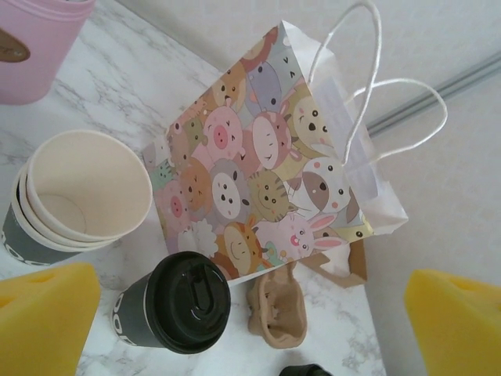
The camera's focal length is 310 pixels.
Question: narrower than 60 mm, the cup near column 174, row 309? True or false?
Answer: false

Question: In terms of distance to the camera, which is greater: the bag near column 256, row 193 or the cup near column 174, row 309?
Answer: the bag

